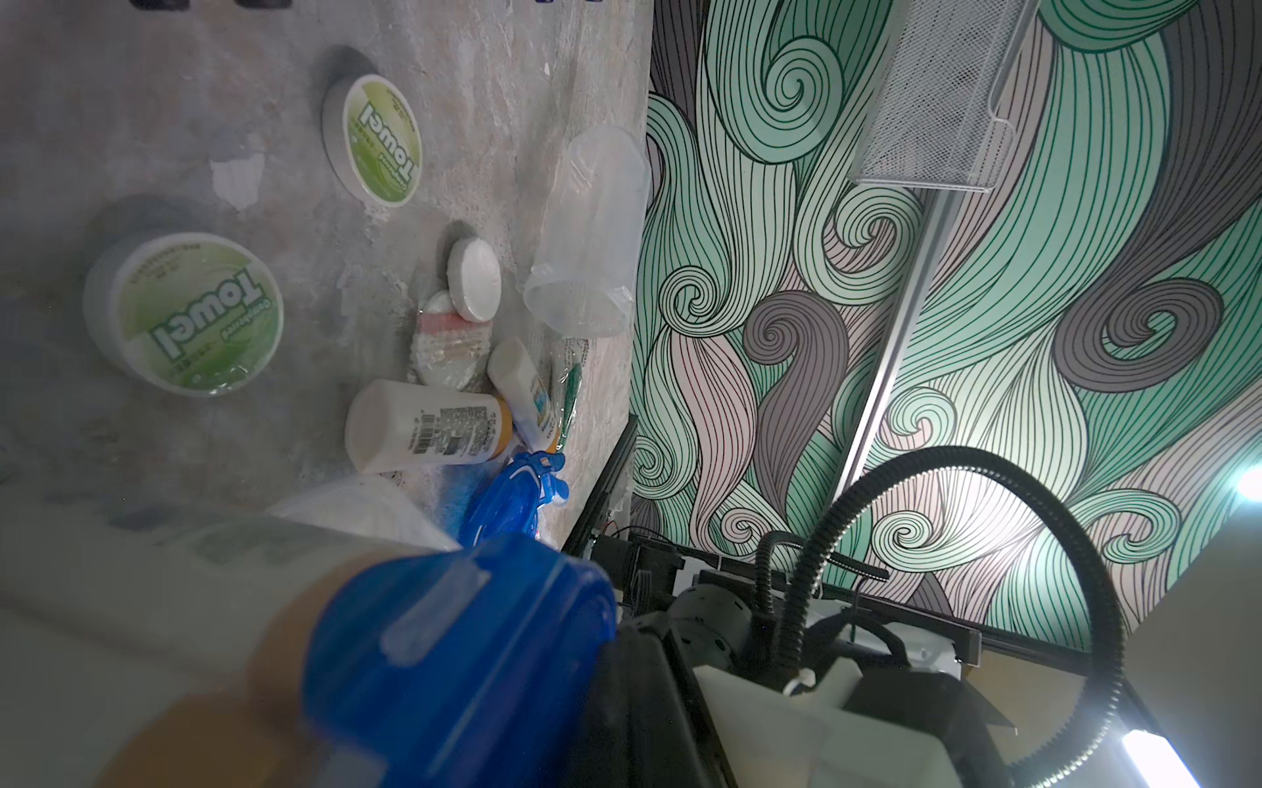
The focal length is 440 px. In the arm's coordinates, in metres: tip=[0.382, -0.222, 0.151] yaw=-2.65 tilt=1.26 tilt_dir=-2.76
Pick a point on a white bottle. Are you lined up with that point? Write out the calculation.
White bottle: pixel (409, 425)
Spot straight below the gripper: (153, 496)
Error right in the image ≈ 0.076 m
Error up in the image ≈ -0.023 m (measured in the arm's xy plane; from this camera angle, the point appears above the landing spot)
Image right, in the arm's axes = (cos(yaw), sin(yaw)) = (cos(-2.65), sin(-2.65)) = (-0.882, -0.472)
Image up, in the arm's axes = (-sin(yaw), cos(yaw)) = (0.472, -0.882)
Move = error right × image right + error up × image up = 0.076 × (-0.882, -0.472) + (-0.023) × (0.472, -0.882) = (-0.078, -0.016) m
New position = tip + move = (0.382, -0.222) + (-0.078, -0.016) = (0.304, -0.238) m
Length of the move = √((-0.078)² + (-0.016)²) = 0.080 m
Lined up (within 0.02 m)? 0.080 ≥ 0.02, so no
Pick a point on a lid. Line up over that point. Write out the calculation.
Lid: pixel (194, 313)
Spot straight below the gripper: (153, 496)
Error right in the image ≈ 0.027 m
Error up in the image ≈ 0.046 m
Image right, in the arm's axes = (cos(yaw), sin(yaw)) = (cos(-2.65), sin(-2.65)) = (-0.882, -0.472)
Image up, in the arm's axes = (-sin(yaw), cos(yaw)) = (0.472, -0.882)
Move = error right × image right + error up × image up = 0.027 × (-0.882, -0.472) + 0.046 × (0.472, -0.882) = (-0.002, -0.053) m
New position = tip + move = (0.382, -0.222) + (-0.002, -0.053) = (0.380, -0.275) m
Length of the move = √((-0.002)² + (-0.053)²) = 0.053 m
Lined up to begin with (within 0.02 m)? 0.053 ≥ 0.02, so no
